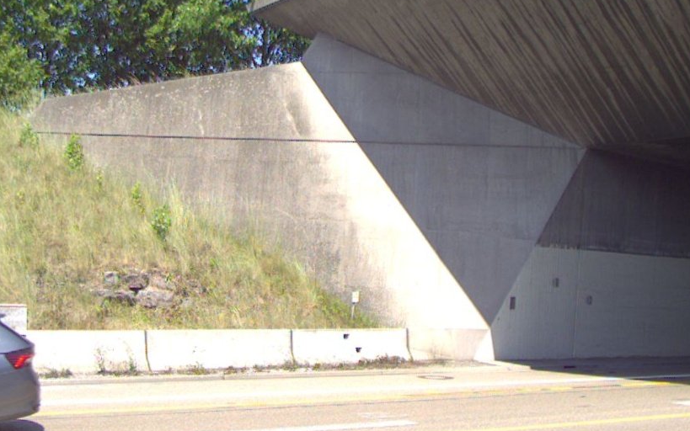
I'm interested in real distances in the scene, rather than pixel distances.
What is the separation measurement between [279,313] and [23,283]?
5972 mm

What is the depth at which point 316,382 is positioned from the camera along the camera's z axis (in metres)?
15.3

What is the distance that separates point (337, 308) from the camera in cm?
2146

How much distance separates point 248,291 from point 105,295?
3.62 m

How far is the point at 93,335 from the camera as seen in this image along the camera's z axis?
29.6ft

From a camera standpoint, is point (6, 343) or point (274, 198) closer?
point (6, 343)

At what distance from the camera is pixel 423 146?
2444 centimetres

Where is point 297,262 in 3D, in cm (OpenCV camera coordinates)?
(-132, 122, 2259)

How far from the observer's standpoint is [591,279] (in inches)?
978

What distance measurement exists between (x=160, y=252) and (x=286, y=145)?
17.8 ft

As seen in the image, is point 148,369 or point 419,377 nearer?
point 148,369

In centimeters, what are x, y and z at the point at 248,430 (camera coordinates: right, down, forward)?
(-112, 242, 948)

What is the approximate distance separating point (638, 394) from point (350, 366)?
19.3 ft

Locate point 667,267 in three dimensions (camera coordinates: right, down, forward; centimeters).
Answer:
(988, 161, 2707)

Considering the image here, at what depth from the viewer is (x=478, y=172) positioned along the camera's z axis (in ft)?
79.1

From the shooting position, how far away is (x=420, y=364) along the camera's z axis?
19.3 metres

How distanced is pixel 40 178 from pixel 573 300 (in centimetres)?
1522

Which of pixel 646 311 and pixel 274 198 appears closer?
pixel 274 198

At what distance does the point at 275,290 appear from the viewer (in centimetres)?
2114

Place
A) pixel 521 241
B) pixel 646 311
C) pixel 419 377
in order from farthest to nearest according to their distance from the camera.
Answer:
1. pixel 646 311
2. pixel 521 241
3. pixel 419 377

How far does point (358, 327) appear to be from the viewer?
63.8 ft

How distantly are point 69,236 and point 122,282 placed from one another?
1.65m

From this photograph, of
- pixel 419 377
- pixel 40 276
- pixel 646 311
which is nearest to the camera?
pixel 419 377
